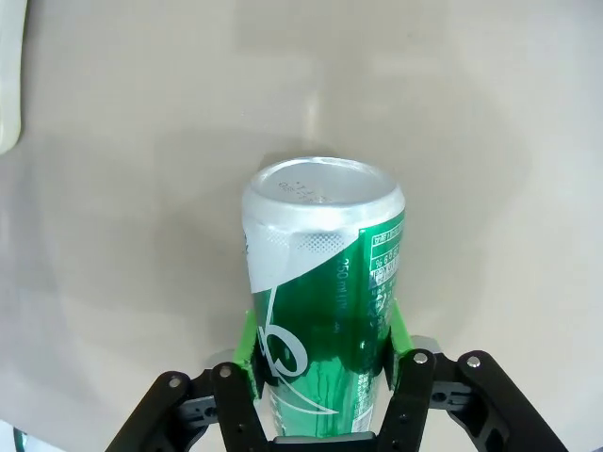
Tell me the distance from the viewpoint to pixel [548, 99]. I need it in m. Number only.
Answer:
0.116
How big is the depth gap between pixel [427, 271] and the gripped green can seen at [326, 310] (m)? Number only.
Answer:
0.056
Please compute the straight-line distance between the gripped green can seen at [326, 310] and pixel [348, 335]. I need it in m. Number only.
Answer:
0.013
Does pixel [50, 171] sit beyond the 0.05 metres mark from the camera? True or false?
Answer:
True
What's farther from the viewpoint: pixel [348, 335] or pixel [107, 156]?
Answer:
pixel [107, 156]
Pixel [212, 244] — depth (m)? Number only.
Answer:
0.145
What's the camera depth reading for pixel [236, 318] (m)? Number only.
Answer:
0.163
